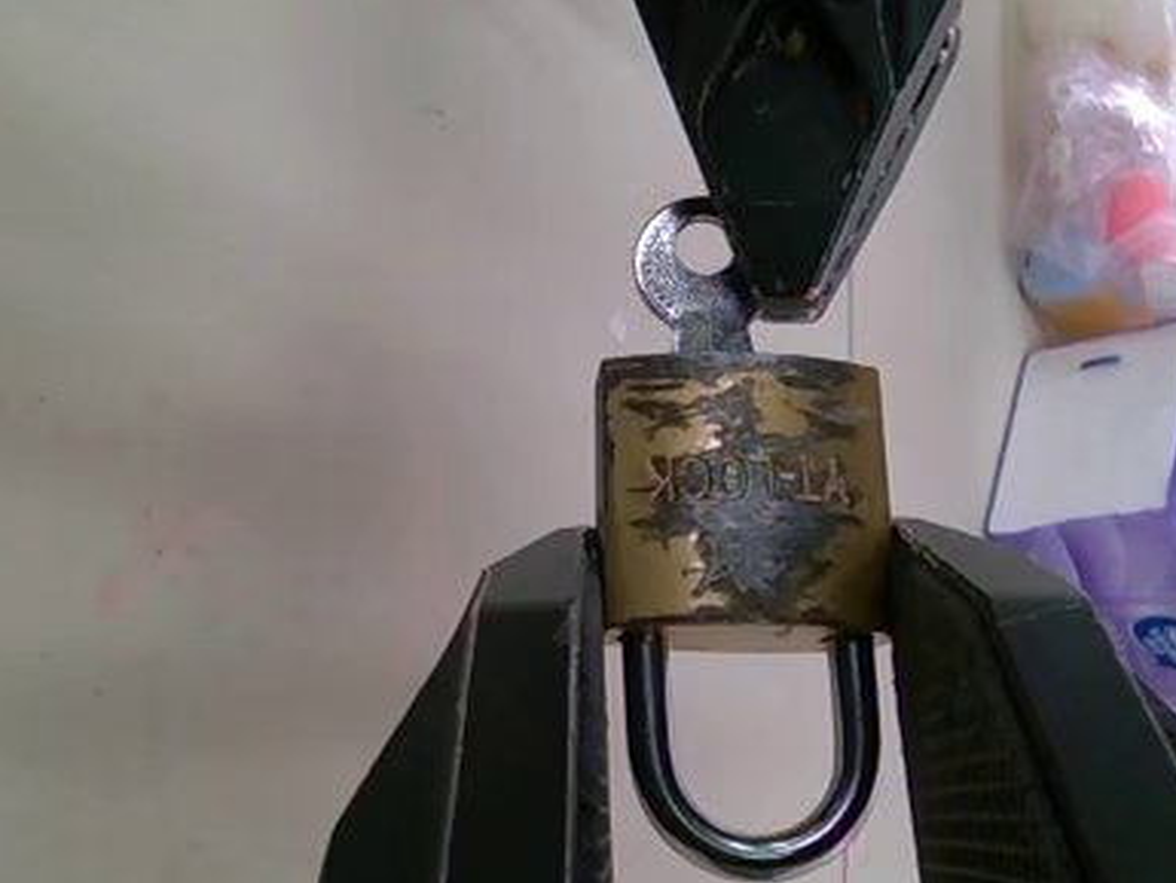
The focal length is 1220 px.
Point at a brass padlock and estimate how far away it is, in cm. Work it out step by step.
Position in the image: (743, 472)
Endpoints: (600, 502), (887, 502)
Size in pixels = 887 − 600 = 287 px
Physical size ≈ 2.4 cm
Depth = focal length × physical size / size in pixels = 1220 × 2.4 / 287 = 10.2 cm
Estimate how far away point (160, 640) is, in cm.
16.3
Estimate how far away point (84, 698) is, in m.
0.15
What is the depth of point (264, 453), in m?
0.18
